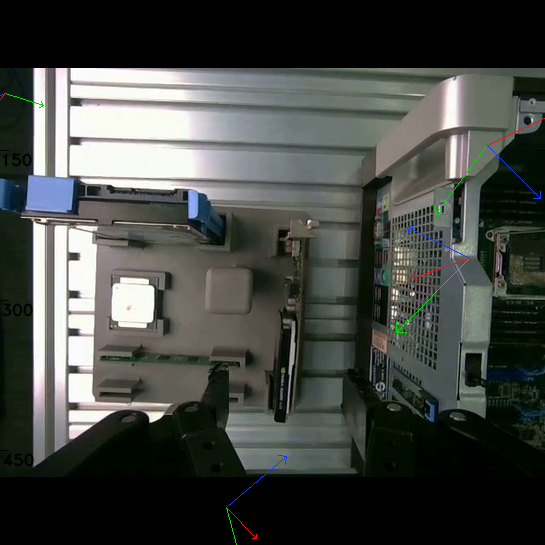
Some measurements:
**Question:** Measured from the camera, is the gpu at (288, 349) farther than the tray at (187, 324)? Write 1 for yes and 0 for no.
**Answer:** 0

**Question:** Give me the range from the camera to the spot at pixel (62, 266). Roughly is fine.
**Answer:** 350 millimeters

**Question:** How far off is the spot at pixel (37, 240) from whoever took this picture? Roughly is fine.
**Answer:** 347 millimeters

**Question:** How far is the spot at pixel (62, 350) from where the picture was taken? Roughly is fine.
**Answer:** 352 millimeters

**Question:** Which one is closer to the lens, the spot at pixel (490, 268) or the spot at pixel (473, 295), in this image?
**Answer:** the spot at pixel (473, 295)

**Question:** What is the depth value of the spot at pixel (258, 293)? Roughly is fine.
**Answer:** 350 millimeters

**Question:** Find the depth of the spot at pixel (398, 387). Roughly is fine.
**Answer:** 314 millimeters

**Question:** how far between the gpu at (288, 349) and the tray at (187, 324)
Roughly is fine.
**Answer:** 124 millimeters

